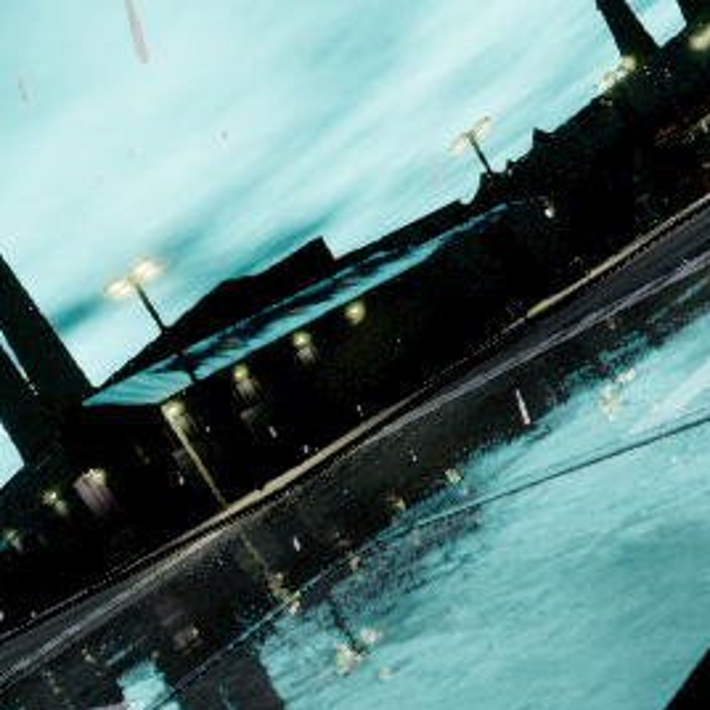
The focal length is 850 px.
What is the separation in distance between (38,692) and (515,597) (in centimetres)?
1314

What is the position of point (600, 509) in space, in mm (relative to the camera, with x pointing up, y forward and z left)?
(-999, 5509, -1494)

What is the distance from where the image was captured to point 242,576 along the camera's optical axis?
1426 cm

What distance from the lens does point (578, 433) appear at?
992 cm

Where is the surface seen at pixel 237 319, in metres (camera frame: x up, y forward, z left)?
(1.75, 48.03, 6.65)

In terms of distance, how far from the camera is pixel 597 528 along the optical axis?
5.16 m

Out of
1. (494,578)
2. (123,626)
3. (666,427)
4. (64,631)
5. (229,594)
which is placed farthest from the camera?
(64,631)

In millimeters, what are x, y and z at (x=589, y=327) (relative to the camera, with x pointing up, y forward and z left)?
(410, 22360, -5463)

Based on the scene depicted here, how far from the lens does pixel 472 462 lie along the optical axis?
12132 mm

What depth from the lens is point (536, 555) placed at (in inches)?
208

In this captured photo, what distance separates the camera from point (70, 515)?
44800 mm

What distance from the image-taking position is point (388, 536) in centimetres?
847

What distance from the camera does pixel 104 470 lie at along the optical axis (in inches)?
1594

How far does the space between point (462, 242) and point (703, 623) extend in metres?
33.0

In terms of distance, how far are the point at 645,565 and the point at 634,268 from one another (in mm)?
32971

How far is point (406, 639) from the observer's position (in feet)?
16.3

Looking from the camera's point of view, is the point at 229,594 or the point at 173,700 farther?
the point at 229,594

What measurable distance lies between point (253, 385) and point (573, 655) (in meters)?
43.7

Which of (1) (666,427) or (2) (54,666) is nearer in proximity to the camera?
(1) (666,427)

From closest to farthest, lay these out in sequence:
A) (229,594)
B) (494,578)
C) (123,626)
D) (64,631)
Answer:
1. (494,578)
2. (229,594)
3. (123,626)
4. (64,631)

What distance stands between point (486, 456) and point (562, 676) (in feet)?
28.0

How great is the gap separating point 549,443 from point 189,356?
1358 inches

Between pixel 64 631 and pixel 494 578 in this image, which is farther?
pixel 64 631
